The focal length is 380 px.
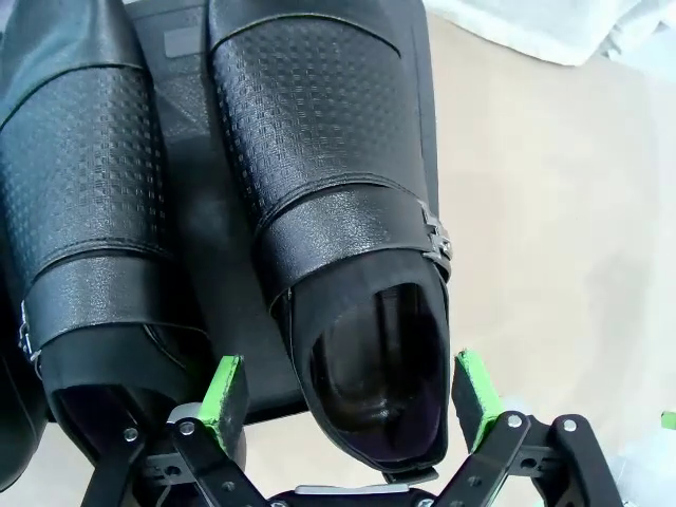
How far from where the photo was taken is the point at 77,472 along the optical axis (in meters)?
0.257

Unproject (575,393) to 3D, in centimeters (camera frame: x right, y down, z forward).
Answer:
(29.2, 16.7, 38.4)

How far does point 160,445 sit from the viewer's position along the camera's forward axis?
88 millimetres

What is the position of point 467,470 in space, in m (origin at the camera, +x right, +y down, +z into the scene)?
(0.030, 0.049, 0.075)

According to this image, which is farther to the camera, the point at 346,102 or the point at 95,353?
the point at 346,102

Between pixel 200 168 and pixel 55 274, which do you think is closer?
pixel 55 274

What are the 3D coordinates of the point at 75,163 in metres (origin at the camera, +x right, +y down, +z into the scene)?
(-0.093, -0.033, 0.110)

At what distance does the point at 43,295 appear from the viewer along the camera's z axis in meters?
0.100

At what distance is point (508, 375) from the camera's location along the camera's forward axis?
35.1 cm

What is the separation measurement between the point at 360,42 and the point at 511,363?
1.095ft

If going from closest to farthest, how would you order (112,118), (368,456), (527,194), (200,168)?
(112,118) < (368,456) < (200,168) < (527,194)

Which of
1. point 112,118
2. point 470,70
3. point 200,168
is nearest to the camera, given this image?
point 112,118

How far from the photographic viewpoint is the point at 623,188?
37.7cm

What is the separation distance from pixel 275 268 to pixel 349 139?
0.171 ft

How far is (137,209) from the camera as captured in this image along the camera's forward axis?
118 mm

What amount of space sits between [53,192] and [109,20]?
7.7 centimetres

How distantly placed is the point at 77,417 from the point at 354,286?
0.434 feet

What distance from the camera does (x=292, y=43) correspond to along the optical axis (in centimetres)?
13.3

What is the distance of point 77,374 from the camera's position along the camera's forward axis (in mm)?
91

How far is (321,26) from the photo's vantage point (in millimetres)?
135

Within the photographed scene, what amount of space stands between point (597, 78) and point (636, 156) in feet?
0.391

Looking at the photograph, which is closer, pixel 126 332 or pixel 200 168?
pixel 126 332

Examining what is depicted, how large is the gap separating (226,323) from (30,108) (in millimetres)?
144
